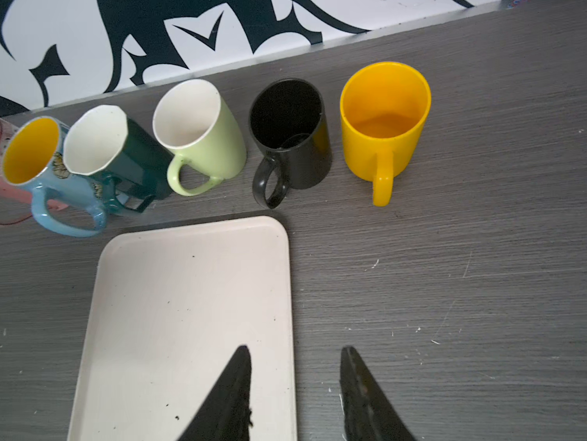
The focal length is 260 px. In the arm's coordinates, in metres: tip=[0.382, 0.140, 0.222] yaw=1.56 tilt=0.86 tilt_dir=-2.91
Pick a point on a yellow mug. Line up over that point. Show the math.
Yellow mug: at (386, 96)
Spot straight below the gripper: (344, 329)
Error right in the image ~ 0.067 m
Error up in the image ~ 0.221 m
Image right, in the arm's axes = (cos(yaw), sin(yaw)) = (cos(1.56), sin(1.56)) = (0.011, 1.000)
Image up, in the arm's axes = (-sin(yaw), cos(yaw)) = (-1.000, 0.011)
Move = error right * image right + error up * image up = 0.067 * (0.011, 1.000) + 0.221 * (-1.000, 0.011) = (-0.220, 0.069) m
Target = tip + move = (0.382, 0.140) + (-0.220, 0.069) = (0.162, 0.209) m
Distance to move = sqrt((-0.220)**2 + 0.069**2) = 0.231 m
Already lined up (within 0.02 m)? 0.231 >= 0.02, so no
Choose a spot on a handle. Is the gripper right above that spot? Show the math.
Handle: at (269, 164)
Spot straight below the gripper: (344, 329)
Error right in the image ~ -0.060 m
Error up in the image ~ 0.150 m
Image right, in the arm's axes = (cos(yaw), sin(yaw)) = (cos(1.56), sin(1.56)) = (0.011, 1.000)
Image up, in the arm's axes = (-sin(yaw), cos(yaw)) = (-1.000, 0.011)
Move = error right * image right + error up * image up = -0.060 * (0.011, 1.000) + 0.150 * (-1.000, 0.011) = (-0.151, -0.058) m
Target = tip + move = (0.382, 0.140) + (-0.151, -0.058) = (0.231, 0.082) m
Distance to move = sqrt((-0.151)**2 + (-0.058)**2) = 0.162 m
Lined up (within 0.02 m)? 0.162 >= 0.02, so no
